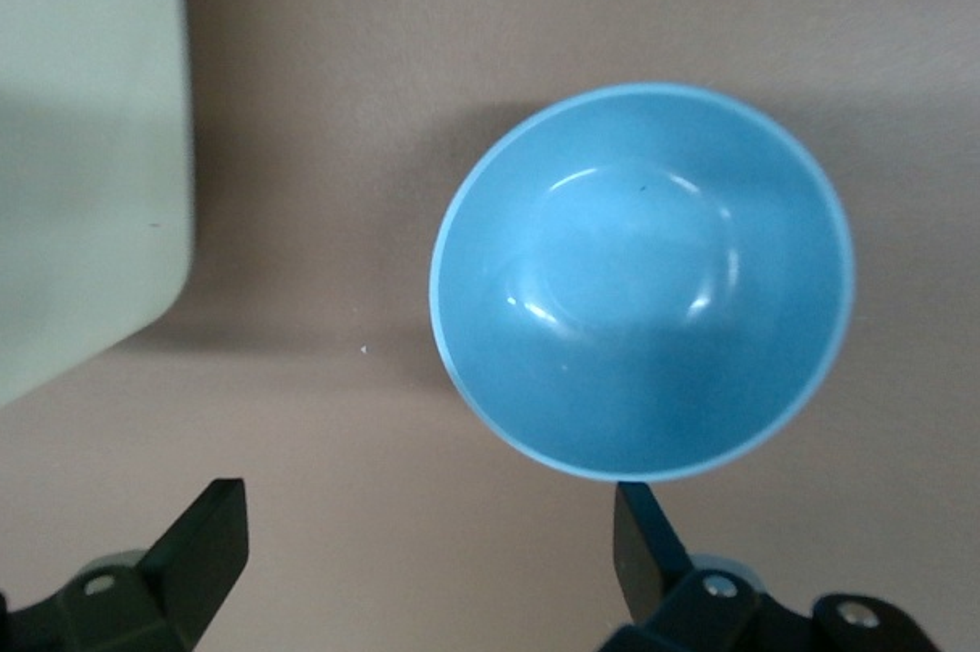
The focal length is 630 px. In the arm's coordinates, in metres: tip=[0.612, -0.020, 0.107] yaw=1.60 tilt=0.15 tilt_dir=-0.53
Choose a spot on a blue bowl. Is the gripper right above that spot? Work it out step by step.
Blue bowl: at (642, 287)
Where the gripper would land: (464, 374)
Gap right in the image ~ 0.071 m
Gap up in the image ~ 0.041 m
Image right, in the arm's axes = (cos(yaw), sin(yaw)) = (cos(1.60), sin(1.60)) = (-0.029, 1.000)
Image up, in the arm's axes = (-sin(yaw), cos(yaw)) = (-1.000, -0.029)
Move = gap right * image right + gap up * image up = 0.071 * (-0.029, 1.000) + 0.041 * (-1.000, -0.029) = (-0.043, 0.070) m
New position = tip + move = (0.612, -0.020) + (-0.043, 0.070) = (0.569, 0.050) m
Distance to move = sqrt((-0.043)**2 + 0.070**2) = 0.082 m
Lined up (within 0.02 m)? 0.082 >= 0.02, so no
